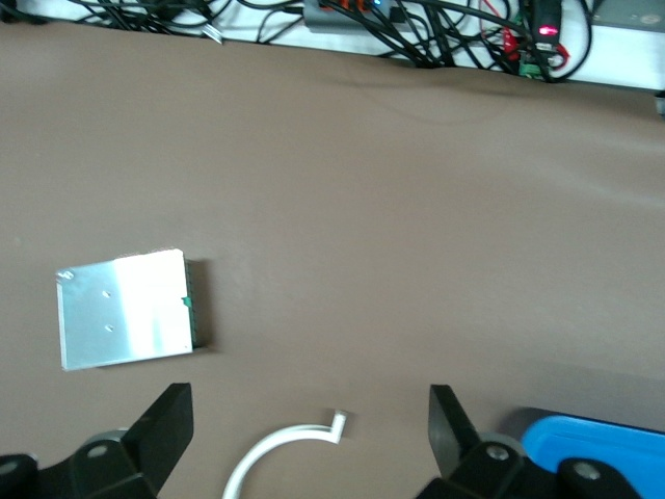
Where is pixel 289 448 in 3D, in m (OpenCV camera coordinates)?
(-0.046, 0.191, 0.394)

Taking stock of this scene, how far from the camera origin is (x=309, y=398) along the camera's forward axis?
399 millimetres

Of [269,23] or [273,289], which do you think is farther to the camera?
[269,23]

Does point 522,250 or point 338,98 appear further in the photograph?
point 338,98

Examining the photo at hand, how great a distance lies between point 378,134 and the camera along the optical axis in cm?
42.8

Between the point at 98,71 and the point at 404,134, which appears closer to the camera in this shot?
the point at 404,134

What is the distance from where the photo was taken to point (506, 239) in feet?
1.32

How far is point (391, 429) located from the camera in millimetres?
388

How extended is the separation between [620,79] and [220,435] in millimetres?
549

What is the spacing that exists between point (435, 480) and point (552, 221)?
38.0 centimetres

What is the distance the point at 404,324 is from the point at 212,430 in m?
0.22

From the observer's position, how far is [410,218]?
41.4 cm

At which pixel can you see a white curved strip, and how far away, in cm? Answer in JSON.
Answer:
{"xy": [278, 437], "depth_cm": 37.3}

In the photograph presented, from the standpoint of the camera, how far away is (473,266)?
1.320ft

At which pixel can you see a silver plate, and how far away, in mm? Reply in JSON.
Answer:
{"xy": [125, 310], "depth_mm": 386}

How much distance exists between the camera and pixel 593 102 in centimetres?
41.4

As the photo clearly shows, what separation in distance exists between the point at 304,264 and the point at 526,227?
8.93 inches

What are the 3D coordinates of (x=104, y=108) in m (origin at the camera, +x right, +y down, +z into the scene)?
(-0.266, -0.167, 0.458)

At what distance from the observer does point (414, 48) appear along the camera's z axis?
0.43 m

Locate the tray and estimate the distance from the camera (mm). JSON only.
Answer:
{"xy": [597, 437], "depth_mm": 345}
